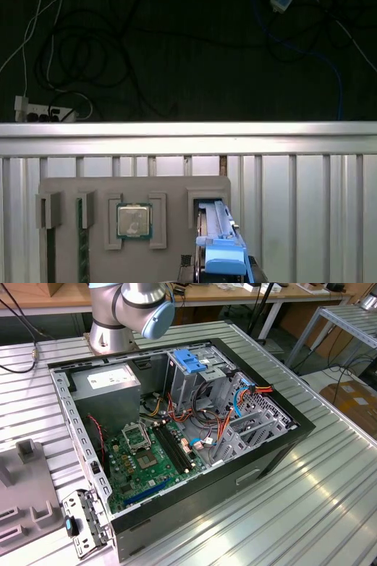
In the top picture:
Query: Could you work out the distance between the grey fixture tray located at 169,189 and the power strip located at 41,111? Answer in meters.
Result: From the grey fixture tray located at 169,189 to the power strip located at 41,111 it is 1.033 m.
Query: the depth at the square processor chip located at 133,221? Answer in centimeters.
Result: The estimated depth of the square processor chip located at 133,221 from the camera is 30.0 cm.
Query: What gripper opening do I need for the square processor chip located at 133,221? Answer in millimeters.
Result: For the square processor chip located at 133,221, the width is 36 mm.
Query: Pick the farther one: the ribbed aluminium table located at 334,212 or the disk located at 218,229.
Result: Of the ribbed aluminium table located at 334,212 and the disk located at 218,229, the one sitting further away is the ribbed aluminium table.
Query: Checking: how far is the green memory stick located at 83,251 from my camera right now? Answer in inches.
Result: The estimated depth of the green memory stick located at 83,251 from the camera is 11.7 in.
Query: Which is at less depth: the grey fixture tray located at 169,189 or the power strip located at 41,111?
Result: Between the grey fixture tray located at 169,189 and the power strip located at 41,111, the one more in the foreground is the grey fixture tray.
